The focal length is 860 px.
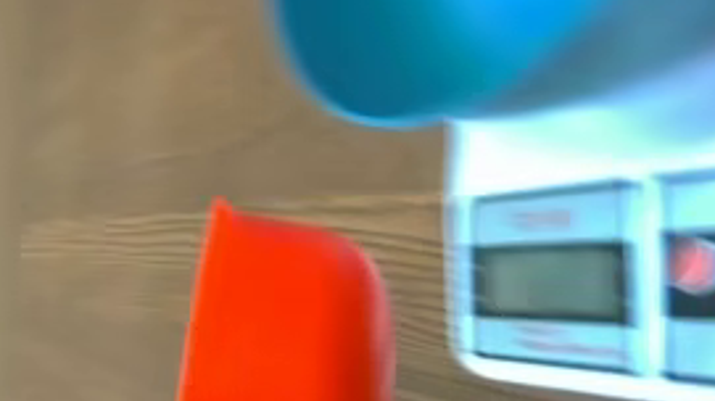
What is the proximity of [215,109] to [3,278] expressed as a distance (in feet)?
1.628

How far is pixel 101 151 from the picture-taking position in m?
0.698

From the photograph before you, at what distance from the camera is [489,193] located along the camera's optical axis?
0.306 m

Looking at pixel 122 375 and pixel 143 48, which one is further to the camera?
pixel 143 48

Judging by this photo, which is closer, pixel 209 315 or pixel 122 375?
pixel 209 315

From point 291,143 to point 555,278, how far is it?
0.204m

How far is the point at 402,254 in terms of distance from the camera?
1.218 ft

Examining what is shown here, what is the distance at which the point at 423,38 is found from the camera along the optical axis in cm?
28.2

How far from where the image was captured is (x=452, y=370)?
338mm

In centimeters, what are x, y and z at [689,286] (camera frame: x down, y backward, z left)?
(2.4, -24.8, -8.6)

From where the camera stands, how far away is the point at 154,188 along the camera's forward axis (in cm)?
59.7

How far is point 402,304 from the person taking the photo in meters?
0.366

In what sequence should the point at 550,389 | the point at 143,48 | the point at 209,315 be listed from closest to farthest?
the point at 209,315 < the point at 550,389 < the point at 143,48

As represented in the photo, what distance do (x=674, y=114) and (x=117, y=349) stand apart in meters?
0.467

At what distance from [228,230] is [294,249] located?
0.40 inches

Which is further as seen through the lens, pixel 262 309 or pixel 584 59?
pixel 584 59

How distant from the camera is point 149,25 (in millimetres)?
649

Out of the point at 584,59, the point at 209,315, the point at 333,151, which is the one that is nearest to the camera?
the point at 209,315

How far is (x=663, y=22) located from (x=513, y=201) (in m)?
0.110

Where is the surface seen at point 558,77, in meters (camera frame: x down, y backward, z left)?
(-0.025, -0.194, -0.040)

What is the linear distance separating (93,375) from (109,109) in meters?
0.219

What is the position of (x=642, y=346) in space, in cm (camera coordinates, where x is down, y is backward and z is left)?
(4.2, -25.8, -7.8)

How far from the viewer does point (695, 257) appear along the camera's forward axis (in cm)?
24.7
